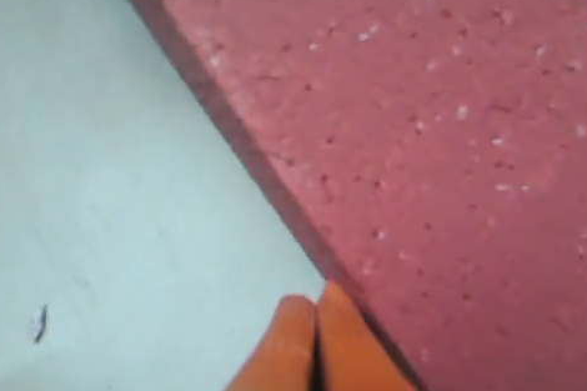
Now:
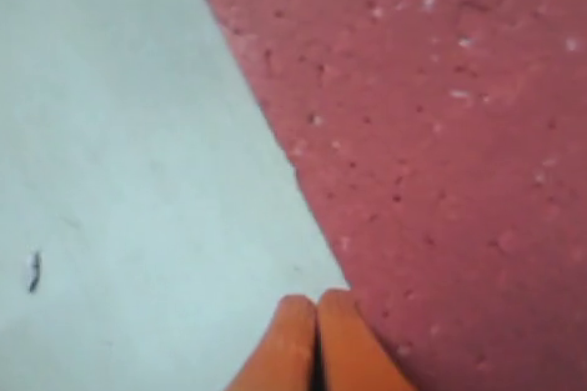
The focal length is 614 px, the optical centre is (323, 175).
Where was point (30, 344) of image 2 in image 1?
[31, 389]
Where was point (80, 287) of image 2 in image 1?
[83, 338]
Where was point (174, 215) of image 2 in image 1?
[175, 275]
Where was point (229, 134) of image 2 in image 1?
[229, 207]
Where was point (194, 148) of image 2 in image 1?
[198, 218]
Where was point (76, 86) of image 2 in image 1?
[94, 162]
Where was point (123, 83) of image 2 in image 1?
[138, 161]
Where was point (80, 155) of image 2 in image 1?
[93, 221]
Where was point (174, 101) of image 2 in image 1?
[183, 178]
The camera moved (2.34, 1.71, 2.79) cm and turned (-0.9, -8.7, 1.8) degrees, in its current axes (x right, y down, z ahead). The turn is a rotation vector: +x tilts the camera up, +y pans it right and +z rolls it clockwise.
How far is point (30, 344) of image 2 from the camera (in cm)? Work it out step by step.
In image 1: (31, 389)
Lens distortion: small
Without the rotation = (31, 389) rotated by (0.9, 8.7, -1.8) degrees = (146, 374)
Parallax in x = 146 - 30 = 116 px
Pixels from centre = 146 - 323 = -177 px
Depth = (focal length * move right - pixels from centre * move ahead) / parallax = (614 * 2.34 - (-177) * 2.79) / 116 = (1436.76 - (-493.83)) / 116 = 1930.59 / 116 = 16.6 cm
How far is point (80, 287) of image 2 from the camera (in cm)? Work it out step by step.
In image 1: (83, 338)
Lens distortion: small
Without the rotation = (83, 338) rotated by (0.9, 8.7, -1.8) degrees = (191, 326)
Parallax in x = 191 - 80 = 111 px
Pixels from centre = 191 - 323 = -132 px
Depth = (focal length * move right - pixels from centre * move ahead) / parallax = (614 * 2.34 - (-132) * 2.79) / 111 = (1436.76 - (-368.28)) / 111 = 1805.04 / 111 = 16.3 cm
